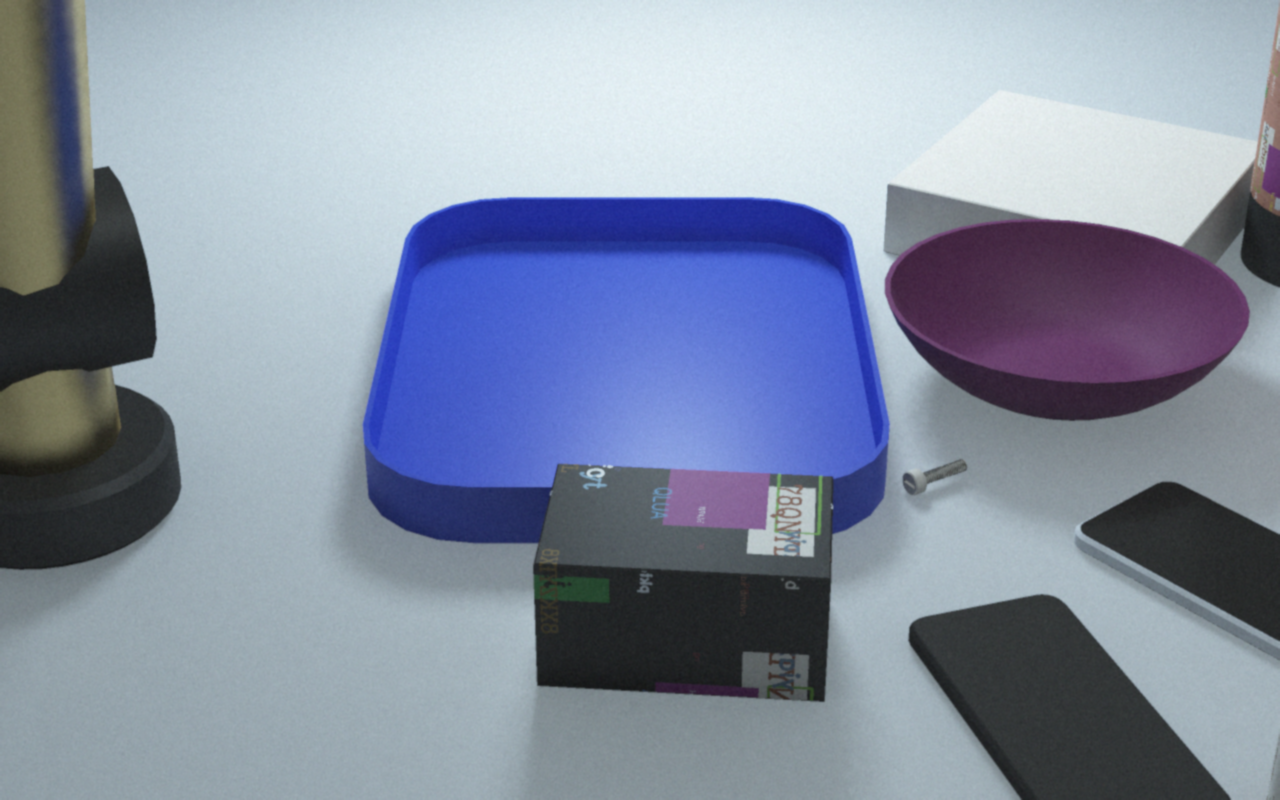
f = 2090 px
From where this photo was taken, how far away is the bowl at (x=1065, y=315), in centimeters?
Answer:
108.3 centimeters
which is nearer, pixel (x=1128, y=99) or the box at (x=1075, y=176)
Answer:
The box at (x=1075, y=176)
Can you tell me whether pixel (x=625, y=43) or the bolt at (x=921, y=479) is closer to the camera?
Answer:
The bolt at (x=921, y=479)
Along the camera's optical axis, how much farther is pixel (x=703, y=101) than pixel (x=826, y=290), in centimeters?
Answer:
24.3 centimeters
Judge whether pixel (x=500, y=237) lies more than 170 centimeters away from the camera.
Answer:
Nope
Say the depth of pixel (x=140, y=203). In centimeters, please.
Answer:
122.7 centimeters
